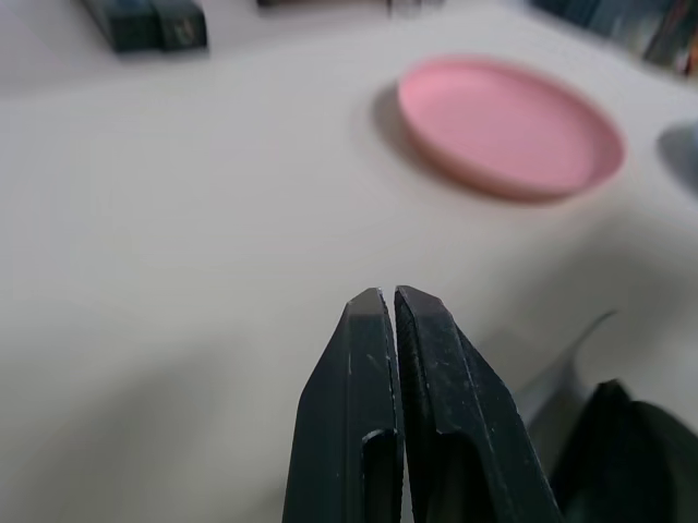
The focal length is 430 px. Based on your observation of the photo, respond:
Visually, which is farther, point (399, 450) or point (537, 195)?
point (537, 195)

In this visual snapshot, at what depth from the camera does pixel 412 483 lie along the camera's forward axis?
69 mm

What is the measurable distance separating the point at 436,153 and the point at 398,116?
7.2 cm

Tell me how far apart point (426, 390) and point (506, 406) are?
1.2 centimetres

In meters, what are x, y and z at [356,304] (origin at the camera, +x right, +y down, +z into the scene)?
(0.001, 0.008, 0.084)

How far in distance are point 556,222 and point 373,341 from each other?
26.6cm

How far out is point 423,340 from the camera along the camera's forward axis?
73 mm

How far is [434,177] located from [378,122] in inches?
2.86

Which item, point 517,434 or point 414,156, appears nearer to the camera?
point 517,434

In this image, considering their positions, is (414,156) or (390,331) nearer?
(390,331)

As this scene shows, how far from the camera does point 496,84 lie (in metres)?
0.412

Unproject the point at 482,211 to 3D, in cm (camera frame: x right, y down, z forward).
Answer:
(9.0, -3.5, 29.2)

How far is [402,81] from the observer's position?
36.5cm

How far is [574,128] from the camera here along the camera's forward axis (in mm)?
373

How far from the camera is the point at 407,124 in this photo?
32.9 centimetres

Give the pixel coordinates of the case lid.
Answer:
(567,354)

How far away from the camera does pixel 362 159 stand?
1.025 feet

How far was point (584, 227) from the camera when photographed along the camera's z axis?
11.66 inches
